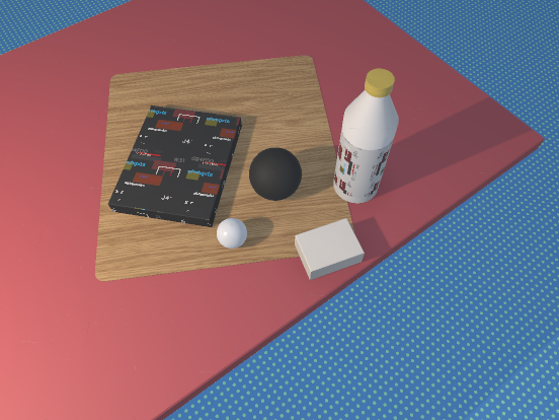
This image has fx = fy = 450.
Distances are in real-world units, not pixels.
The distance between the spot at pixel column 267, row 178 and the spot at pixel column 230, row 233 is 87 millimetres.
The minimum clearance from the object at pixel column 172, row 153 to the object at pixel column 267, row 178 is 40 millimetres.
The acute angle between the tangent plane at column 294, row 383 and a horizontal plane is 0 deg.
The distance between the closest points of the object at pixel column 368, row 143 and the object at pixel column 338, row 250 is 43 millimetres.
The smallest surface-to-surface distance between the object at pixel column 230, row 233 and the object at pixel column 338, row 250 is 63 millimetres.
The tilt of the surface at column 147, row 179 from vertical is 90 deg.
